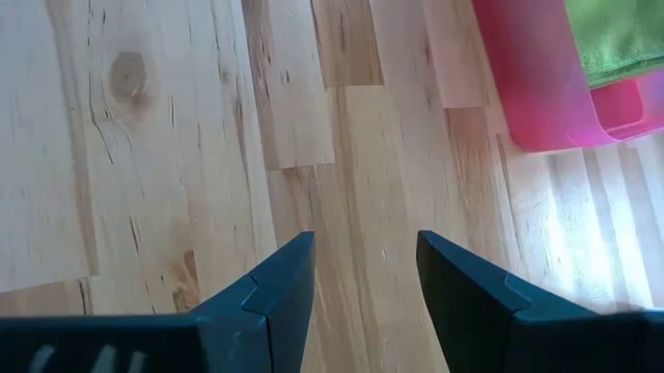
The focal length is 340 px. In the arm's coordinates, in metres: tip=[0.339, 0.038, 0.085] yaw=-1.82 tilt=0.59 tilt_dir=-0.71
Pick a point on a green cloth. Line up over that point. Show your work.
Green cloth: pixel (616, 25)
Where the gripper would land: (307, 243)
Offset right in the picture ≈ 0.253 m
Offset up in the picture ≈ 0.179 m
Picture right, in the arm's axes = (cos(yaw), sin(yaw)) = (cos(-1.82), sin(-1.82)) = (-0.247, -0.969)
Picture up, in the arm's axes = (-sin(yaw), cos(yaw)) = (0.969, -0.247)
Move = offset right × picture right + offset up × picture up = 0.253 × (-0.247, -0.969) + 0.179 × (0.969, -0.247) = (0.111, -0.289) m
New position = tip + move = (0.339, 0.038) + (0.111, -0.289) = (0.450, -0.251) m
Distance to move = √(0.111² + (-0.289)²) = 0.310 m
Lined up before moving (within 0.02 m)? 0.310 ≥ 0.02, so no
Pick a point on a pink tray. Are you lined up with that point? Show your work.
Pink tray: pixel (563, 117)
Where the gripper would land: (307, 243)
Offset right in the picture ≈ 0.171 m
Offset up in the picture ≈ 0.085 m
Picture right, in the arm's axes = (cos(yaw), sin(yaw)) = (cos(-1.82), sin(-1.82)) = (-0.247, -0.969)
Picture up, in the arm's axes = (-sin(yaw), cos(yaw)) = (0.969, -0.247)
Move = offset right × picture right + offset up × picture up = 0.171 × (-0.247, -0.969) + 0.085 × (0.969, -0.247) = (0.040, -0.187) m
New position = tip + move = (0.339, 0.038) + (0.040, -0.187) = (0.379, -0.149) m
Distance to move = √(0.040² + (-0.187)²) = 0.191 m
Lined up (within 0.02 m)? 0.191 ≥ 0.02, so no
